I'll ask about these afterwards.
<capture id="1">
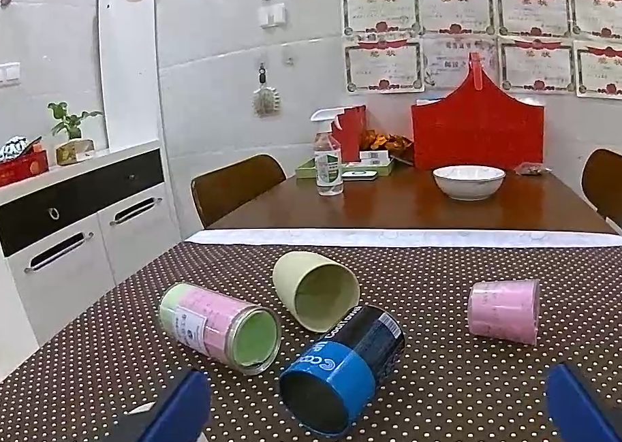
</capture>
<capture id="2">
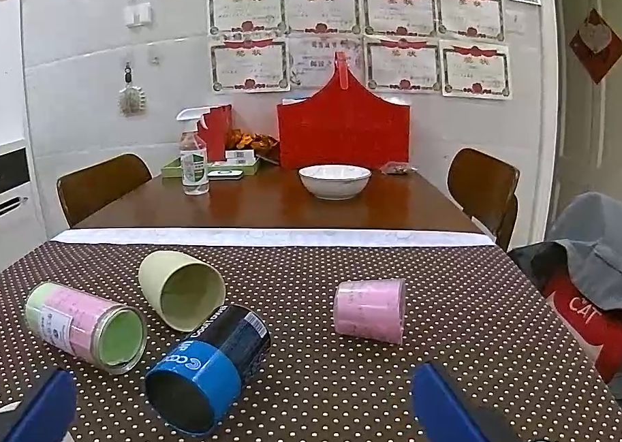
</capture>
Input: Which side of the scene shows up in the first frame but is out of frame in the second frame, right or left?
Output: Left.
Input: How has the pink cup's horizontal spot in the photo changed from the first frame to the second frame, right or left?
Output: Left.
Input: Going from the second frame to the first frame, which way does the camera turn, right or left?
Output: Left.
